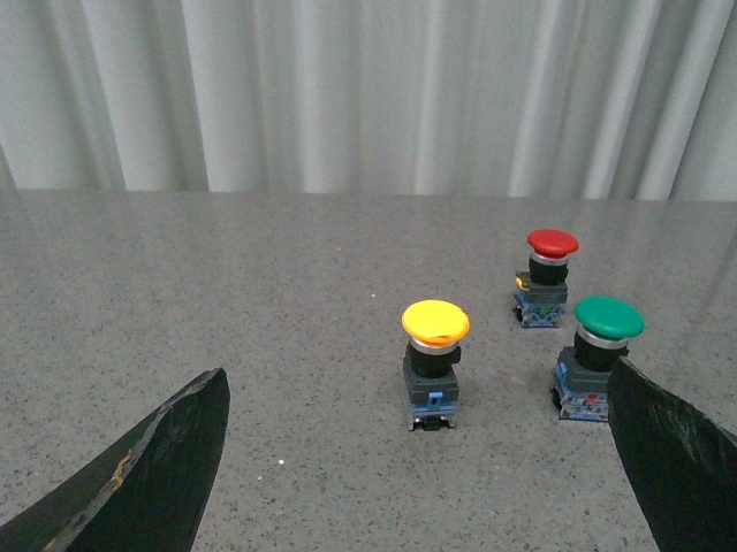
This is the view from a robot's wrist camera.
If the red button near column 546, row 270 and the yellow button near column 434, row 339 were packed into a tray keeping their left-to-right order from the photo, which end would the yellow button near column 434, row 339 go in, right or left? left
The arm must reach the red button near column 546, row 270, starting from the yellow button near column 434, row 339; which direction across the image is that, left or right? right
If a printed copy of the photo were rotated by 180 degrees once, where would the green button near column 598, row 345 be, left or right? left
